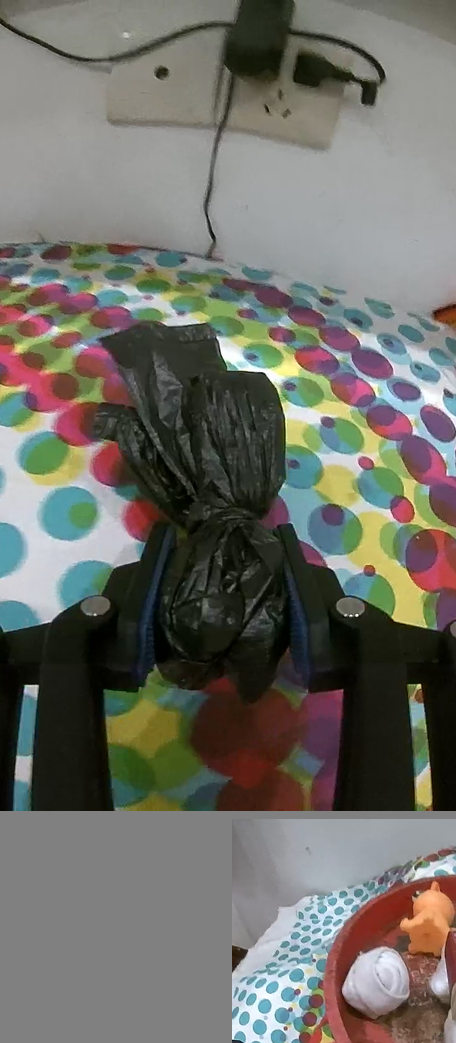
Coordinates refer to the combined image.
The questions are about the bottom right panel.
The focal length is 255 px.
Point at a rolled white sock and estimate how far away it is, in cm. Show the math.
Pixel: (378, 982)
Edges: (346, 1000), (405, 965)
Span in the image = √((405 - 346)² + (1000 - 965)²) = 69 px
Real span ≈ 5.6 cm
Distance = focal length · real span / span in the image = 255 · 5.6 / 69 = 20.7 cm
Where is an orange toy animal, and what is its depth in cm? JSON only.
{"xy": [430, 922], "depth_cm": 23.1}
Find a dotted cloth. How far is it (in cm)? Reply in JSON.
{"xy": [275, 986], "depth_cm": 39.9}
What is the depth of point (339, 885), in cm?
64.9
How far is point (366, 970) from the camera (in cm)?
19.9
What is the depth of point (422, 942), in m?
0.25
